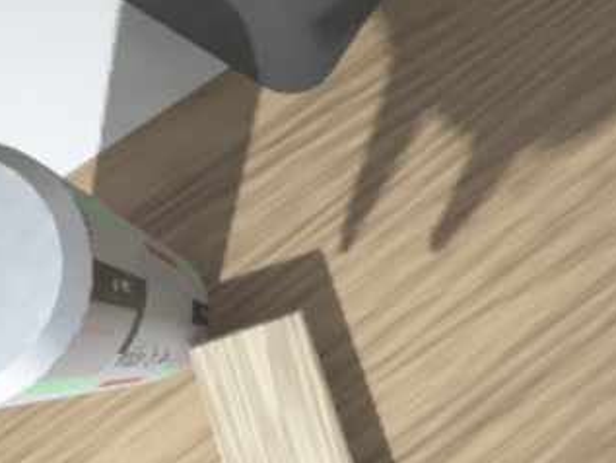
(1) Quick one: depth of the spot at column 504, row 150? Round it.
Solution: 26 cm
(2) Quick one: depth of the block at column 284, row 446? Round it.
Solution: 22 cm
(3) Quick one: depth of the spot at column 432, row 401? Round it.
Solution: 25 cm
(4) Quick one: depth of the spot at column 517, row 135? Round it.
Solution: 26 cm
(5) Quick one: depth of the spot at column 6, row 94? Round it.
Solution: 27 cm
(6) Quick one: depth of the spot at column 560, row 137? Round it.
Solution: 26 cm
